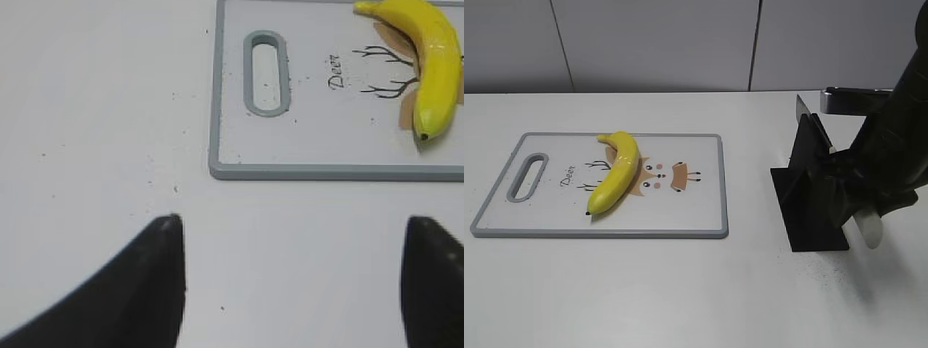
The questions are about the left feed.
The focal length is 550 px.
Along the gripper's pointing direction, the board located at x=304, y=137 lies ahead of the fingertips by 12 in.
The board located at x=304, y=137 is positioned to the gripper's right.
